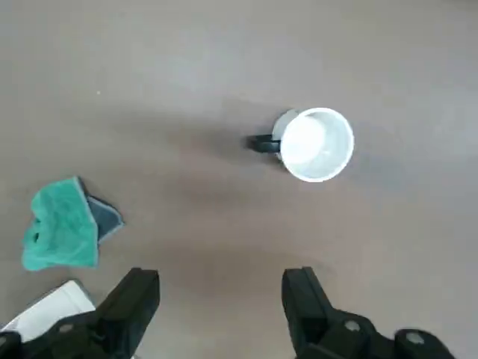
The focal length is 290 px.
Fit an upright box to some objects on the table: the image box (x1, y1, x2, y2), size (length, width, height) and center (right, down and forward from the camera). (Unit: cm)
1. green cloth: [22, 177, 99, 271]; [13.5, 9.3, 4.8]; [-25.8, 6.7, 42.6] cm
2. white mug: [247, 108, 354, 182]; [12.1, 9.7, 7.6]; [8.9, -5.9, 40.8] cm

